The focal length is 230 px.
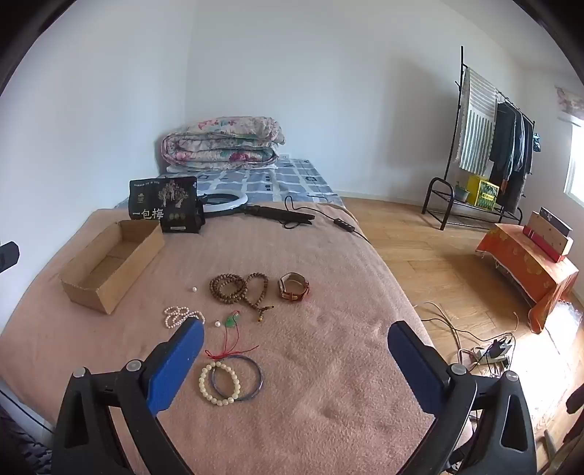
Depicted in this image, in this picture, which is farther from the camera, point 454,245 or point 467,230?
point 467,230

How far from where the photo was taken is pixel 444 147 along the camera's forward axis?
168.1 centimetres

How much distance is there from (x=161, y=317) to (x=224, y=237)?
0.283 metres

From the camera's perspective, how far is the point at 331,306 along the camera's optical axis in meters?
0.390

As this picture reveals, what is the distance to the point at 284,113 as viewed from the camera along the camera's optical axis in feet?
4.922

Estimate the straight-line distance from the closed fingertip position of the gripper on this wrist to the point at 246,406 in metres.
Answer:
0.193

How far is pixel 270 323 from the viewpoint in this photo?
13.74 inches

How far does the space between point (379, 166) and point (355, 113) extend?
53.1 centimetres

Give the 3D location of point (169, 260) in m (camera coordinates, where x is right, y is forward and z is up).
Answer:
(-0.284, 0.458, -0.015)

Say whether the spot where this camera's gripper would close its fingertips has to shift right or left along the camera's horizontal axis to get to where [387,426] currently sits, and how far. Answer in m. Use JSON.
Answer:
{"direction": "right", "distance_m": 0.119}

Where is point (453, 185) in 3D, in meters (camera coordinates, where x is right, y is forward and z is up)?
(1.486, 1.631, 0.633)

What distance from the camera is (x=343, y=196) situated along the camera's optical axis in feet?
6.390

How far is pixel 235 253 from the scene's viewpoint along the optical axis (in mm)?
502

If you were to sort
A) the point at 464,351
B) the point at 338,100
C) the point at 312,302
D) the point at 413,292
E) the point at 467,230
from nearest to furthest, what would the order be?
1. the point at 312,302
2. the point at 464,351
3. the point at 413,292
4. the point at 338,100
5. the point at 467,230

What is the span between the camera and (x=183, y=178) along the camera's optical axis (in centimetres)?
51.7

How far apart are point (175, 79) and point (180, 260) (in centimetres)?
149.3

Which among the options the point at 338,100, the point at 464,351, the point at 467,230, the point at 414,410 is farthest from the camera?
the point at 467,230

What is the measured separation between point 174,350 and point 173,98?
1728 mm

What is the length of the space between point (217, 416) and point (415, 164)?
2275mm

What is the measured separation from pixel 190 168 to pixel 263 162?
1.480 ft

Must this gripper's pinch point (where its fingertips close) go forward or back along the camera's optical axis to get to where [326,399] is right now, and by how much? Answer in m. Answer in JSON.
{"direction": "forward", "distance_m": 0.116}

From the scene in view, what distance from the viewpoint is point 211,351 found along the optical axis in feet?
0.951

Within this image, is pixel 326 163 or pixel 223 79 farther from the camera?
pixel 326 163

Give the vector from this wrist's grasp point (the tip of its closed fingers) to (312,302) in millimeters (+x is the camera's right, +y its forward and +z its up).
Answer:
(33, 266, -50)

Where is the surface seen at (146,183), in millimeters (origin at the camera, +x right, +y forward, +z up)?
(-418, 516, 200)

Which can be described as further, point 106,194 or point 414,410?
point 106,194

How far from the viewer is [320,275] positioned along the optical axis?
0.459 m
